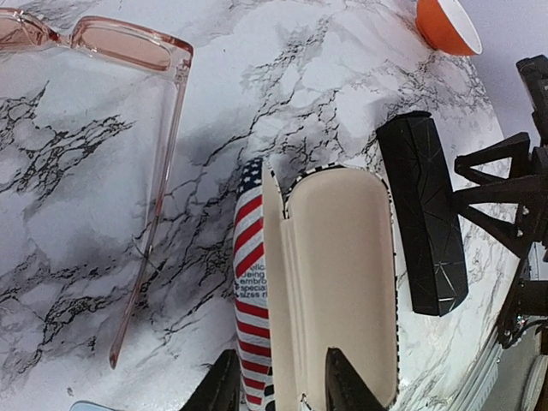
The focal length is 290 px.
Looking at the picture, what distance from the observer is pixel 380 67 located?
0.793 ft

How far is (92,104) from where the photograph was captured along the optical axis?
0.408 feet

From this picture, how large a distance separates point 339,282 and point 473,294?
0.245 meters

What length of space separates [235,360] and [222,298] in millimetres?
63

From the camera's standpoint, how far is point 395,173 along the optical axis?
0.216m

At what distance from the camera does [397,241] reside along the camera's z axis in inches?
8.67

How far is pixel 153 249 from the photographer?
0.440 ft

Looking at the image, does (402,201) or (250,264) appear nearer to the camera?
(250,264)

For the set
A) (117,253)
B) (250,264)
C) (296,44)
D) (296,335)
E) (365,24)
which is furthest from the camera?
(365,24)

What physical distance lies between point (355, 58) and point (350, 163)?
4.11 inches

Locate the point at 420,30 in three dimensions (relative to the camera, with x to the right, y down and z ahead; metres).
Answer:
(0.186, -0.238, 0.299)

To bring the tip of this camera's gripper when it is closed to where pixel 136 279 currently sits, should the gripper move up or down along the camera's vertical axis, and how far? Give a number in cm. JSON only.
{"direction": "up", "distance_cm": 2.0}

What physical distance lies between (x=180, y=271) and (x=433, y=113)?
0.297 metres

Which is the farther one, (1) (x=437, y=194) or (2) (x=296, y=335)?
(1) (x=437, y=194)

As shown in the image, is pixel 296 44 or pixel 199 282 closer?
pixel 199 282

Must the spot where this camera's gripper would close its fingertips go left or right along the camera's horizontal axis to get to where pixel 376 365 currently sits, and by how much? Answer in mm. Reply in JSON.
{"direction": "right", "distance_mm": 55}

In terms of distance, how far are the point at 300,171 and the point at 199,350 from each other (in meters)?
0.122

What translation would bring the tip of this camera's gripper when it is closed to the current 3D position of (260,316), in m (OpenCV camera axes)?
(-0.008, -0.015, 0.007)

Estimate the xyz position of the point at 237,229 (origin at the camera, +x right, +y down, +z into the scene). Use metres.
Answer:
(-0.016, 0.007, 0.109)

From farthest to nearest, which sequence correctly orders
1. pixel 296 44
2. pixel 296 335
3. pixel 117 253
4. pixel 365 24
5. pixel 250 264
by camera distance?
pixel 365 24, pixel 296 44, pixel 296 335, pixel 117 253, pixel 250 264

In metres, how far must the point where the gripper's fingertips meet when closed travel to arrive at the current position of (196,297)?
0.066

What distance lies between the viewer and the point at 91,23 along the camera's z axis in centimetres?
12.4

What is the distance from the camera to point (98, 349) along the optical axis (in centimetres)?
11.3

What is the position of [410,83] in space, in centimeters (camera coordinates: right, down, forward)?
(13.9, -13.5, 26.5)

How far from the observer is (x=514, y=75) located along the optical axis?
382 mm

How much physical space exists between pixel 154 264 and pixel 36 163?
81 mm

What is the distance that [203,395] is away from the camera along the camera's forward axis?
0.210 feet
